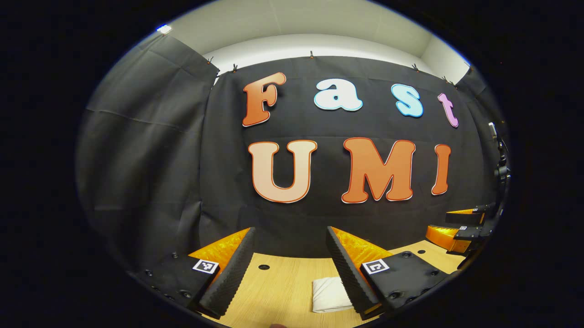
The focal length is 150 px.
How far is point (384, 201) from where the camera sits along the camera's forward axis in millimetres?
439

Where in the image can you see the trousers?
(330, 294)

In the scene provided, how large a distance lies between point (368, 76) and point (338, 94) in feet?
0.665

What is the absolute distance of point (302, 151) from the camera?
1.674 ft

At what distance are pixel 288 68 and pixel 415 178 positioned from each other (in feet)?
2.522

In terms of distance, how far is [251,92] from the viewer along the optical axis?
57.1 cm

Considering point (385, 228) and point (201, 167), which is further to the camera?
point (201, 167)

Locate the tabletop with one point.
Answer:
[282, 287]

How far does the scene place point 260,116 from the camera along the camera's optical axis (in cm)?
55.5

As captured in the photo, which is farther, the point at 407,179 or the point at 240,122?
the point at 240,122

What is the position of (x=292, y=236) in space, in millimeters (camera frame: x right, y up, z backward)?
(2, -324, -536)

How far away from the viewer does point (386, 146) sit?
436mm

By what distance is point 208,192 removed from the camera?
1.994ft

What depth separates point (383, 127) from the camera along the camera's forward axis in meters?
0.440

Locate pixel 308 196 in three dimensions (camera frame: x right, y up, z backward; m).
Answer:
(0.058, -0.120, -0.508)

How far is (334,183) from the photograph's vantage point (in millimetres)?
487

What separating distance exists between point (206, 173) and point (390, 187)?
2.535 feet

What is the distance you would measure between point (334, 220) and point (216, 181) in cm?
53.2
